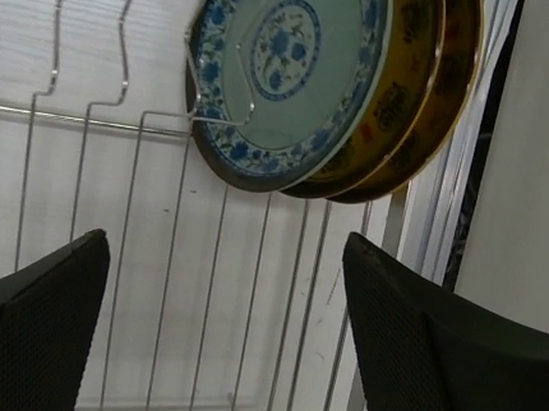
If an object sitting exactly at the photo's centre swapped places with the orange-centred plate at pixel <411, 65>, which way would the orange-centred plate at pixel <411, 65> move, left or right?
left

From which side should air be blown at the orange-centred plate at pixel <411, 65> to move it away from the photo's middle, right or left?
left

